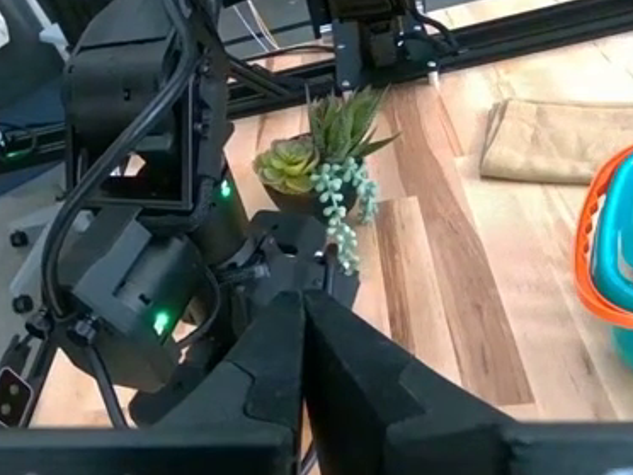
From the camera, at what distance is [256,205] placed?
608 millimetres

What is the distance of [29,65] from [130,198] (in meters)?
1.882

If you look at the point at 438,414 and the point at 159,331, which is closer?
the point at 438,414

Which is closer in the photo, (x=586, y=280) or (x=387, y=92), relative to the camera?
(x=586, y=280)

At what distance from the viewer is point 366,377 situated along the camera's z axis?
72mm

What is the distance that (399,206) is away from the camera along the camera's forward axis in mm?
559

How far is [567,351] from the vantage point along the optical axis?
0.415m

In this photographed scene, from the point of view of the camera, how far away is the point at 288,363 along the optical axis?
7.4cm

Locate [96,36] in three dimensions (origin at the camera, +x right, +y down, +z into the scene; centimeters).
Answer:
(-10.0, -9.2, 23.9)

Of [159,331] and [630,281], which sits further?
[630,281]

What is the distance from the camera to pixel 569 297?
447 millimetres

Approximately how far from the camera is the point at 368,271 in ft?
1.670

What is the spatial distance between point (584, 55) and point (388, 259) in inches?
14.74

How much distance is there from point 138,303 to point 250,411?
0.175 meters

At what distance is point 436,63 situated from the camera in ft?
2.305

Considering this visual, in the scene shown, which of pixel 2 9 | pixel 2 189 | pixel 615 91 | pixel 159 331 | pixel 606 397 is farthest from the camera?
pixel 2 9

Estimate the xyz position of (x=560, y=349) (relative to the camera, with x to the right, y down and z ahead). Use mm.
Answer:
(172, 80, 417)

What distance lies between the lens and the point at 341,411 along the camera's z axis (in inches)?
3.05

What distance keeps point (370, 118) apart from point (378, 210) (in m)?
0.095

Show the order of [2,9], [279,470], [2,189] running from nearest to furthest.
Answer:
[279,470] < [2,189] < [2,9]

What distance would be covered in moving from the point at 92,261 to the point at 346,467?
0.569 feet

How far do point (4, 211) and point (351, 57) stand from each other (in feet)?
7.411

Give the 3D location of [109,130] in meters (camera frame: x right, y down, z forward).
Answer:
(-0.092, -0.047, 0.235)
